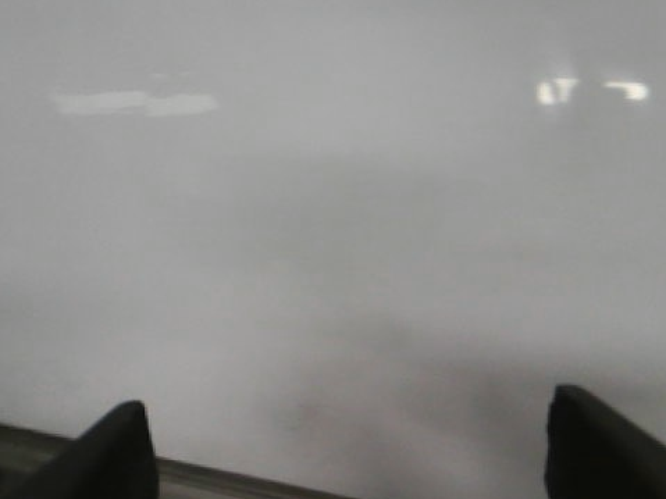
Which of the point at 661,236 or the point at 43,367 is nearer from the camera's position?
the point at 661,236

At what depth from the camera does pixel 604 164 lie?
0.193 metres

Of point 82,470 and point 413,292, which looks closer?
point 82,470

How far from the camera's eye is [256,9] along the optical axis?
22.0 cm

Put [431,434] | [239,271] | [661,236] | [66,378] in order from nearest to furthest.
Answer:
[661,236] < [431,434] < [239,271] < [66,378]

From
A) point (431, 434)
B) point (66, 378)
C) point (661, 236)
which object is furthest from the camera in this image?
point (66, 378)

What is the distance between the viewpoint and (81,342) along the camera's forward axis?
254 mm

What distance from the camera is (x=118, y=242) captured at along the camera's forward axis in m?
0.250

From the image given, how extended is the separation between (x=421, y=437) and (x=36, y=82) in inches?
7.45

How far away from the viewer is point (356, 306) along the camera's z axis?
22.0 centimetres

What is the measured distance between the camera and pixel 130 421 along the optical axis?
105mm

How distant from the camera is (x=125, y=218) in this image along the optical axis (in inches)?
9.82

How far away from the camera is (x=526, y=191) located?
0.651 ft

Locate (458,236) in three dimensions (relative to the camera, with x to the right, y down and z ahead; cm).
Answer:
(3.8, -0.4, 20.6)

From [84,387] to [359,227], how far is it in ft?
0.401

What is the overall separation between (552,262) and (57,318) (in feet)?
0.583

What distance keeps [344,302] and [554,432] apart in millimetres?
115

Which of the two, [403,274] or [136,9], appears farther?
[136,9]

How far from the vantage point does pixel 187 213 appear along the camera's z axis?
0.239 m

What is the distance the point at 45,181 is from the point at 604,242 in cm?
19.8

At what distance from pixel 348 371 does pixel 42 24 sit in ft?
0.554

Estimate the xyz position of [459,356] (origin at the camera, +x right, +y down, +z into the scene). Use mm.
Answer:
(39, 33, 208)

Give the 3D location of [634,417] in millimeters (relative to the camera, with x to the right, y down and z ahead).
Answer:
(86, 48, 192)
